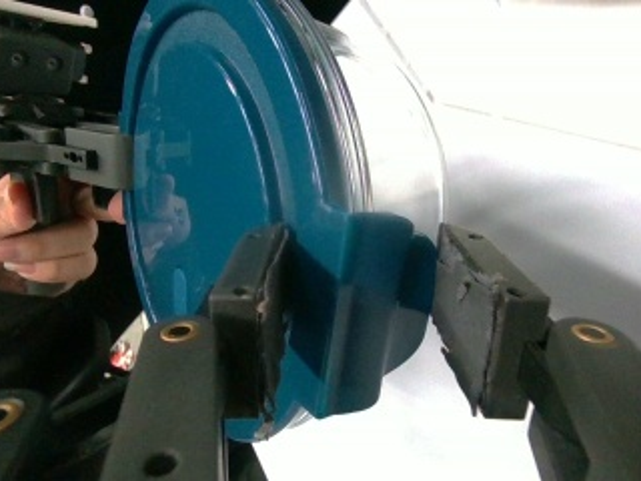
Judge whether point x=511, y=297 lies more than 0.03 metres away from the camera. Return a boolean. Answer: true
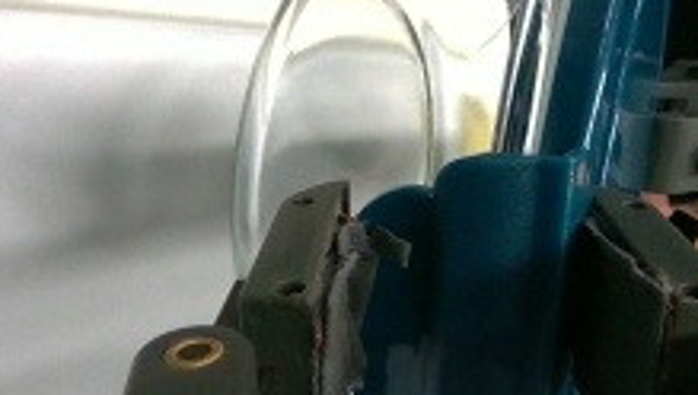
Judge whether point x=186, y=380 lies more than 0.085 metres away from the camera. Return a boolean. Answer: false
